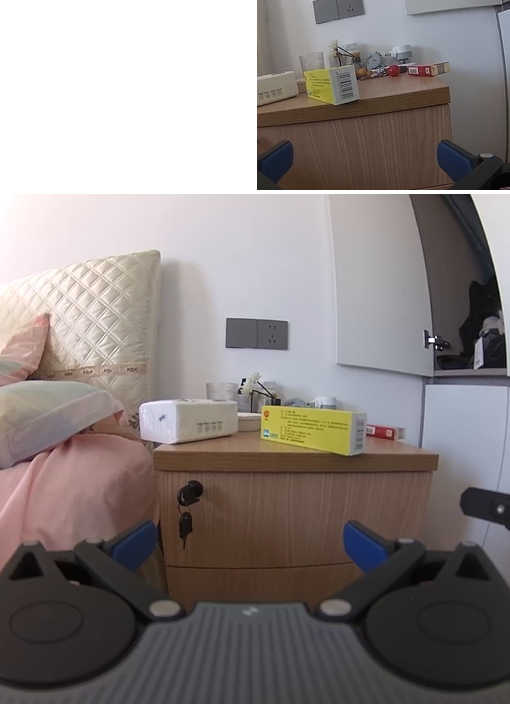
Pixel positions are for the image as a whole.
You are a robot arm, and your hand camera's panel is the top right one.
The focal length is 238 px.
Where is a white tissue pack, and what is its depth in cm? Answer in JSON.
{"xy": [264, 94], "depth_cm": 46.2}
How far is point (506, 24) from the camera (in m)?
0.678
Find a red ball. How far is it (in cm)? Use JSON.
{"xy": [392, 70], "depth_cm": 57.8}
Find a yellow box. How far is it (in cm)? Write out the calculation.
Position in the image: (331, 86)
Opposite edges: (329, 68), (334, 105)
Apparent size = √((334 - 329)² + (105 - 68)²) = 37 px
Actual size ≈ 5.2 cm
Distance from the camera = focal length · actual size / apparent size = 238 · 5.2 / 37 = 33.4 cm
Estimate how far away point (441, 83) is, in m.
0.366
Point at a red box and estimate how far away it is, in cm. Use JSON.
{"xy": [428, 70], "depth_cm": 46.8}
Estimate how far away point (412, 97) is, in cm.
34.4
